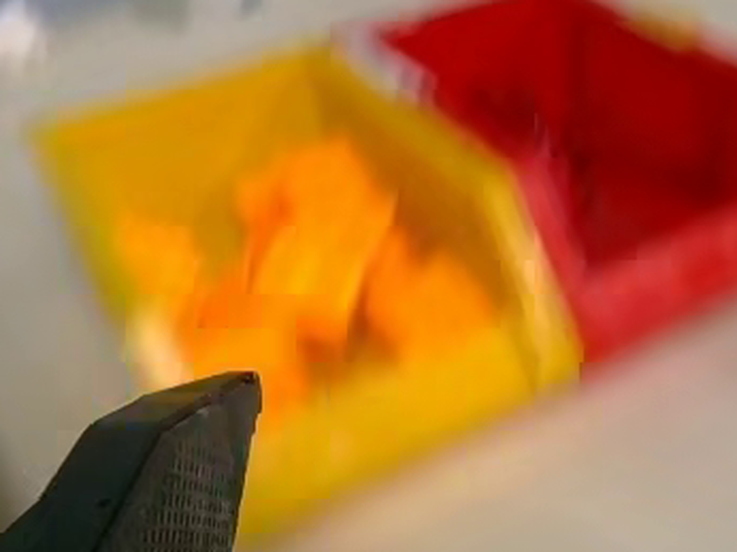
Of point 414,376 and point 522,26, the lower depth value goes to point 414,376.
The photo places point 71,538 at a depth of 6.5cm.
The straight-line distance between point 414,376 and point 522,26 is 19.5cm.
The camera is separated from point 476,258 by 25.6cm.
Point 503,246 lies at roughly 23.9cm from the camera.
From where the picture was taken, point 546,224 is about 24.1cm away.
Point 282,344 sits 24.3cm from the camera.
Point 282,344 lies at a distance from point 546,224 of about 8.3cm.
